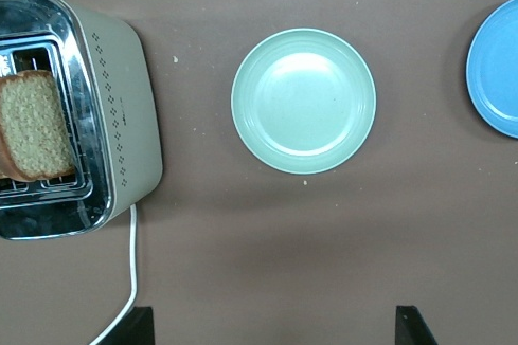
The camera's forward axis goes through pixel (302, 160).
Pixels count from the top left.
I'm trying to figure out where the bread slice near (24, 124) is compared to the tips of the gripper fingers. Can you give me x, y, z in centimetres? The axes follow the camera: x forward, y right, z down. (22.0, -25.1, -9.6)
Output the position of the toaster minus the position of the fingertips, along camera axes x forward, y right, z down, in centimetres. (22.8, -26.8, -18.7)
